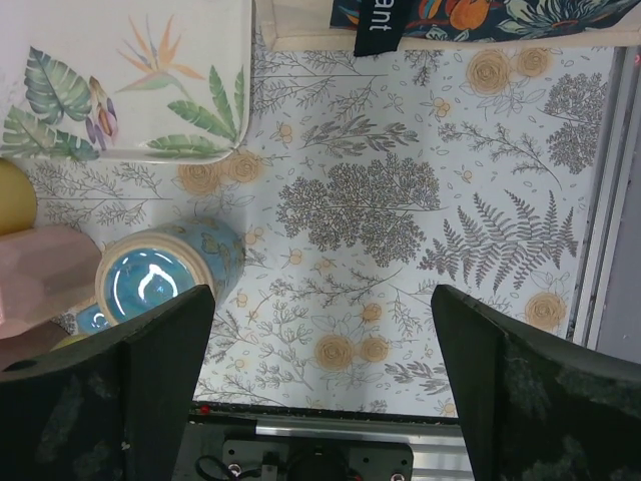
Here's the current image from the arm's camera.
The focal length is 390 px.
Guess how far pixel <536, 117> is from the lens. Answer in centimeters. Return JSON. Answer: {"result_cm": 36.0}
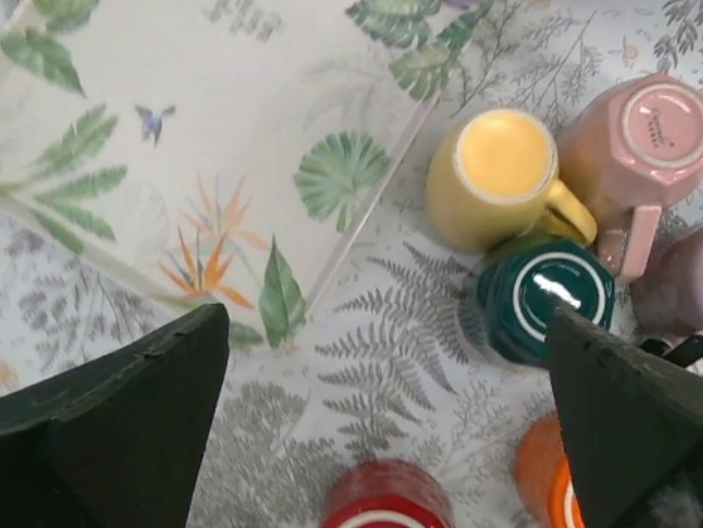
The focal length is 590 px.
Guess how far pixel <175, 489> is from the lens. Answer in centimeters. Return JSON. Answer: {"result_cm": 11.9}
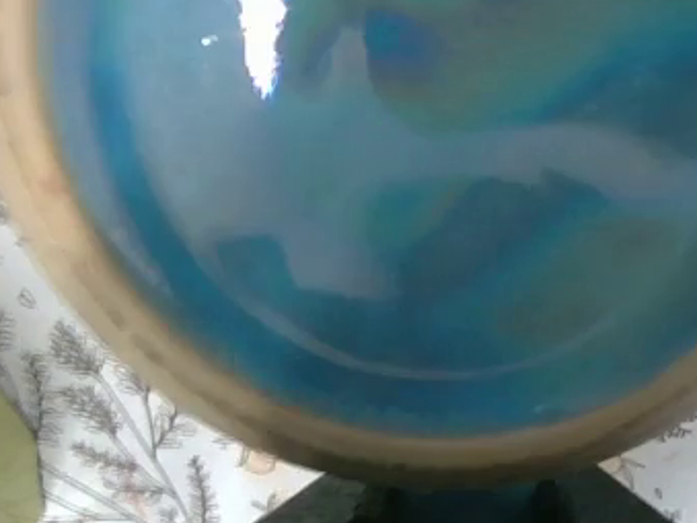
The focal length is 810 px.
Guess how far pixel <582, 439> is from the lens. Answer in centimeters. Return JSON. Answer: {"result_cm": 8.7}
